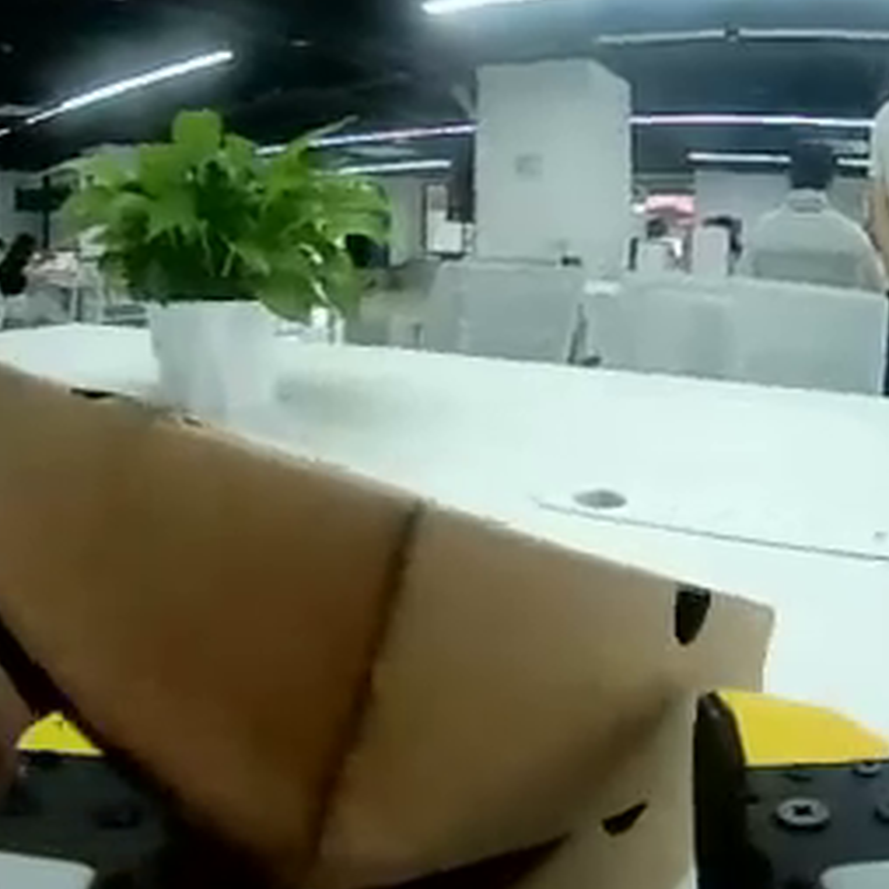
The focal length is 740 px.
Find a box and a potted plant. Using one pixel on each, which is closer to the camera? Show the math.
Box: pixel (407, 708), depth ≈ 7.1 cm
Potted plant: pixel (225, 232), depth ≈ 71.1 cm
Depths: 7.1 < 71.1
Closer to the camera: box
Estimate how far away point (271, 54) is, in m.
4.802
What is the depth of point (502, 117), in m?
5.330
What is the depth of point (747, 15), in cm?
404.4
